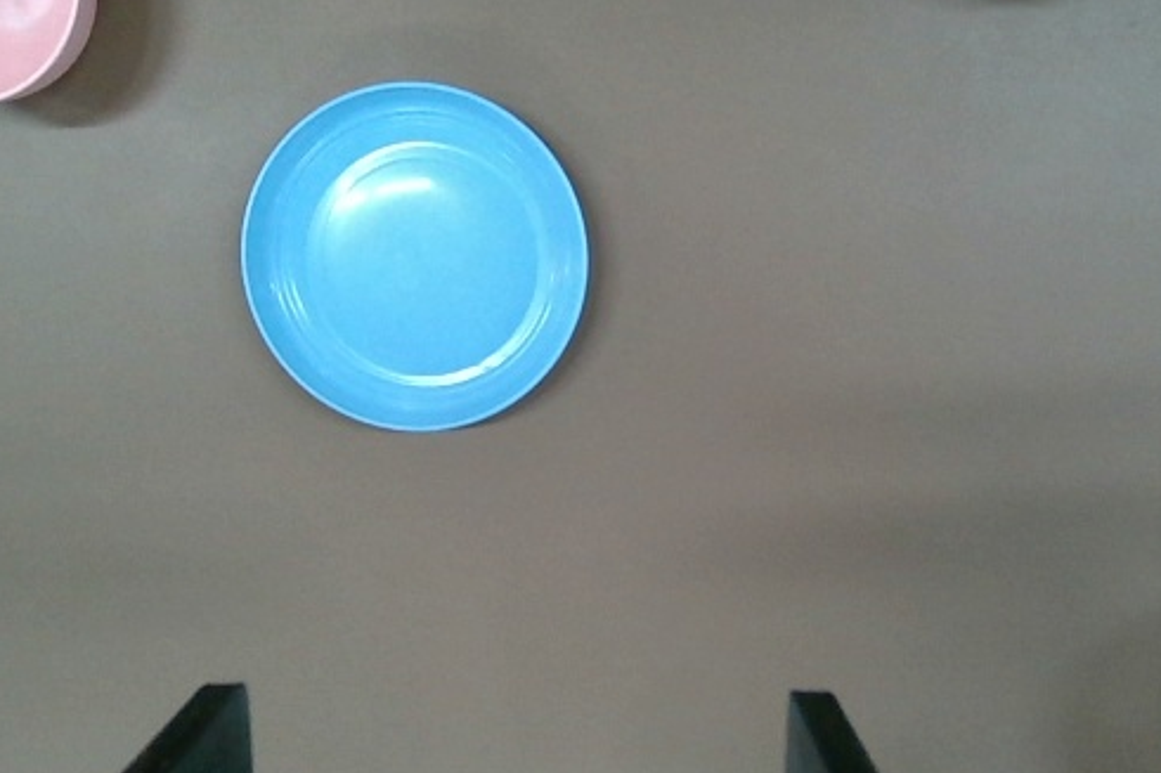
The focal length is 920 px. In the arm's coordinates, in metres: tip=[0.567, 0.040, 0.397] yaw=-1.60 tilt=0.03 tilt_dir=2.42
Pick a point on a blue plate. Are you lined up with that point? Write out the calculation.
Blue plate: at (417, 254)
Where the gripper would land: (577, 384)
Offset right in the image ≈ -0.093 m
Offset up in the image ≈ 0.080 m
Image right, in the arm's axes = (cos(yaw), sin(yaw)) = (cos(-1.60), sin(-1.60)) = (-0.029, -1.000)
Image up, in the arm's axes = (-sin(yaw), cos(yaw)) = (1.000, -0.029)
Move = offset right · image right + offset up · image up = -0.093 · (-0.029, -1.000) + 0.080 · (1.000, -0.029) = (0.083, 0.091) m
Goal = tip + move = (0.567, 0.040) + (0.083, 0.091) = (0.650, 0.131) m
Length of the move = √(0.083² + 0.091²) = 0.123 m
Lined up (within 0.02 m)? 0.123 ≥ 0.02, so no
